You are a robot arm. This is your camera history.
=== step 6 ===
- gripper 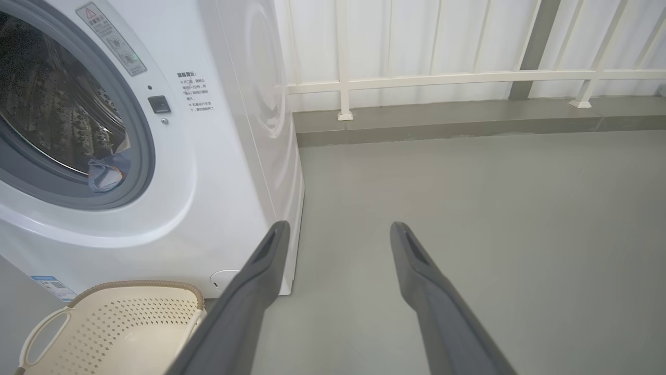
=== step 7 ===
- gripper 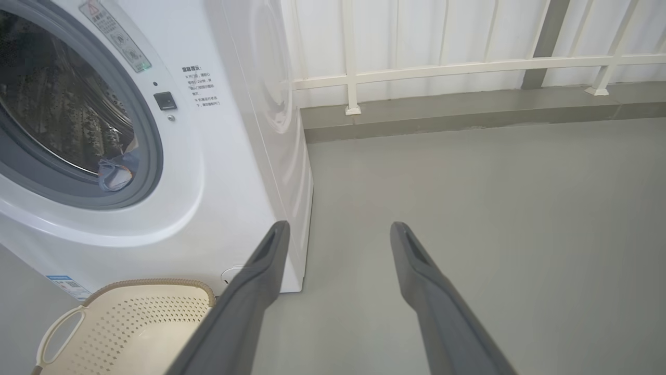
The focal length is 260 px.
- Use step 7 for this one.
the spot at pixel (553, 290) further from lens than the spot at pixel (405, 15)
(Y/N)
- N.
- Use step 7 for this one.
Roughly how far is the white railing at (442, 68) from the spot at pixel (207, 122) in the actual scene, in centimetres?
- I'd say 116.4 cm.
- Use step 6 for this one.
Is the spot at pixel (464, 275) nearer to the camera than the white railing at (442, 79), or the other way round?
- I'd say the spot at pixel (464, 275).
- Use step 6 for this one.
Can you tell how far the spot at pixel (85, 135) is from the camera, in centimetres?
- 54.0 cm from the camera.
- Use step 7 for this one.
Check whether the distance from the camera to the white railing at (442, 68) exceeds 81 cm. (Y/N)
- Y.
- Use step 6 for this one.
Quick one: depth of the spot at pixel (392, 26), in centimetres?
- Somewhere near 109.2 cm.
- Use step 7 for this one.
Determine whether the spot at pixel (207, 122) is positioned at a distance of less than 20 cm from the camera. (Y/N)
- N.
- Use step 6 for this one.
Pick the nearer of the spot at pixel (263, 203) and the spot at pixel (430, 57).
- Closer: the spot at pixel (263, 203)
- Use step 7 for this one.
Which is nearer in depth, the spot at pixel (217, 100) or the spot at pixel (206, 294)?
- The spot at pixel (217, 100), by the look of it.
